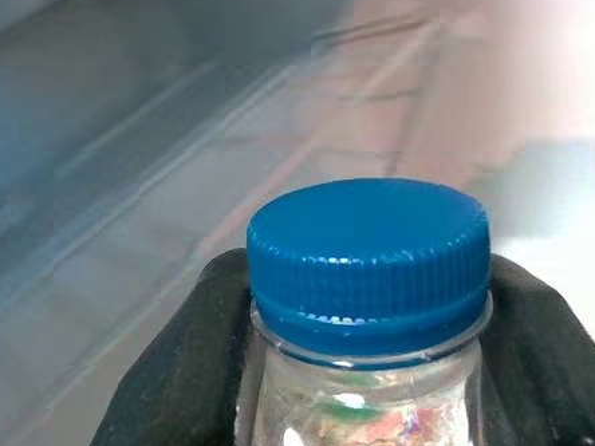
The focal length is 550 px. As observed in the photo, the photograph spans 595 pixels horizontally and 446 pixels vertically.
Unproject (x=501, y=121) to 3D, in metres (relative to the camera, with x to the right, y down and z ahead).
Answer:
(0.121, -0.060, 0.316)

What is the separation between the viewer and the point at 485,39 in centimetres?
28.6

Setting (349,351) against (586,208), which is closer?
(349,351)

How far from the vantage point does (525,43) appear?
0.274 m

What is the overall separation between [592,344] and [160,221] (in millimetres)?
214

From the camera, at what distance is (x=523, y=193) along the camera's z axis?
13.49 inches

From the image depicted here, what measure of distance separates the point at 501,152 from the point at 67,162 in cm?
29.7

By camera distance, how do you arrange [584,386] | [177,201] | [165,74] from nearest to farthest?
[584,386] → [177,201] → [165,74]

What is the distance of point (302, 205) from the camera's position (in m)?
0.078

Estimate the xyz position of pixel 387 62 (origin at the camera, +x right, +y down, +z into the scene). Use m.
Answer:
(0.052, -0.092, 0.309)

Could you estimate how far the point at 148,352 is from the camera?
0.226ft

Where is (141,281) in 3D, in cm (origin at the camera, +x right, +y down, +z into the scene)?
(-6.1, 2.3, 21.5)

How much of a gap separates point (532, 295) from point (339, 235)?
3.0 cm

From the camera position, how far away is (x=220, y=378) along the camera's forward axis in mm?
63

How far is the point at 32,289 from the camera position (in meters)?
0.252

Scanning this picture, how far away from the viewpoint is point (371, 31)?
0.325 meters

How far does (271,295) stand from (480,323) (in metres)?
0.027

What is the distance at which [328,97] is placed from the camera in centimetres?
29.1

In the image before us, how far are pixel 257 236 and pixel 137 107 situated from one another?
1.261ft

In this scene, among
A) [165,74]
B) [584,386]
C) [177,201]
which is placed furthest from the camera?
[165,74]

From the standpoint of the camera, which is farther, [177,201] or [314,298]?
[177,201]

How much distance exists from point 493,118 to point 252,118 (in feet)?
0.469

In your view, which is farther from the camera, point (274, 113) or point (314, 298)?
point (274, 113)
